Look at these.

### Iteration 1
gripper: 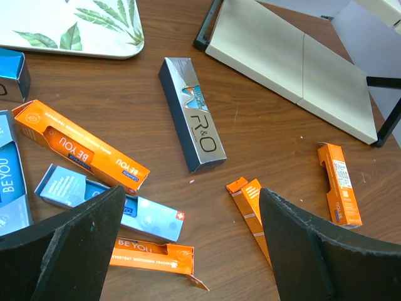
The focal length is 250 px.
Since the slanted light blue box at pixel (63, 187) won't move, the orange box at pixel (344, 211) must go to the left in the image to meet it.
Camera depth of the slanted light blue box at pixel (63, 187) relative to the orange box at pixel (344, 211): closer.

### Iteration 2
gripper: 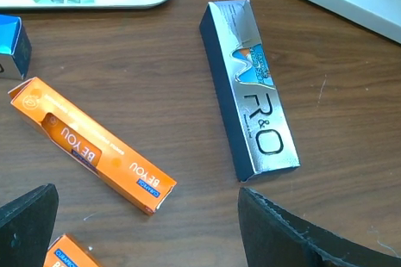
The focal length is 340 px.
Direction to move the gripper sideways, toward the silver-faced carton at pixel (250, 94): right.

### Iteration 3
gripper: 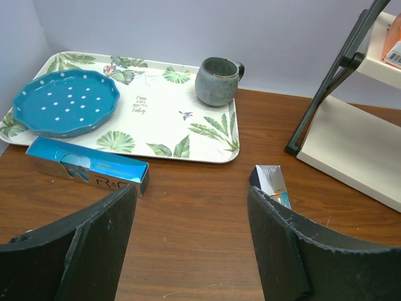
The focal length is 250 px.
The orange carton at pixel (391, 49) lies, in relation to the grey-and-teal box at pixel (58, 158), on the right side of it in the image.
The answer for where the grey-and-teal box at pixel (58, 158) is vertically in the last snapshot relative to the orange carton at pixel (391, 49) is down.
